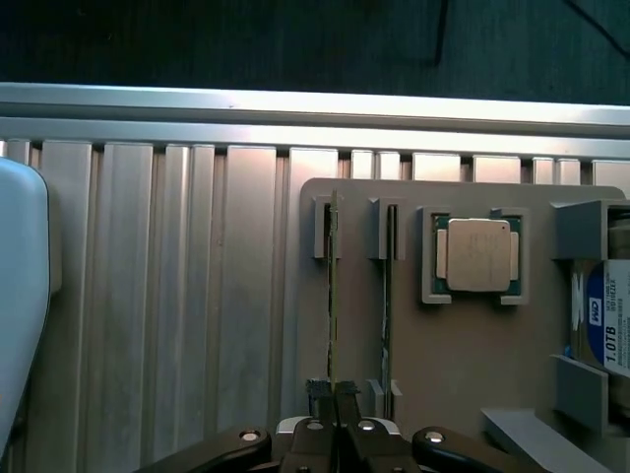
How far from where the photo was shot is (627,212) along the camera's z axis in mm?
206

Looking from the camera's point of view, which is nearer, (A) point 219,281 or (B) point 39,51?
(A) point 219,281

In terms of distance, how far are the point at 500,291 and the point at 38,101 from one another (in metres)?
0.31

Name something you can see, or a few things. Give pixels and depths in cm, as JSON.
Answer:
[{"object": "slotted holder", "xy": [463, 365], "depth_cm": 23.9}]

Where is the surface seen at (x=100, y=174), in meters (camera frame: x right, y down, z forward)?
(-0.138, -0.043, 0.249)

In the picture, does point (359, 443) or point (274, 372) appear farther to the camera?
point (274, 372)

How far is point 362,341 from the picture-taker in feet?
0.78

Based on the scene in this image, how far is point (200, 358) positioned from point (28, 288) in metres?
0.10

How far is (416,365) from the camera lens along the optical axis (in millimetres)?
238

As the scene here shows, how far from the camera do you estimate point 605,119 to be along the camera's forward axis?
255mm

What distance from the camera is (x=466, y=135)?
254 mm

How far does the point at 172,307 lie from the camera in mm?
245

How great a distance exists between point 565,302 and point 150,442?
0.907ft

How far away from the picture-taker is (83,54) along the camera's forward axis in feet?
3.58

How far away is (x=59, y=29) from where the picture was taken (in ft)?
3.59

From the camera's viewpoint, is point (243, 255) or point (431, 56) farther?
point (431, 56)

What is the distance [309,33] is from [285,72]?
0.14 meters

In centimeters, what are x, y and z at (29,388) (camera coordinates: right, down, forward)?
(-17.9, 9.3, 24.1)
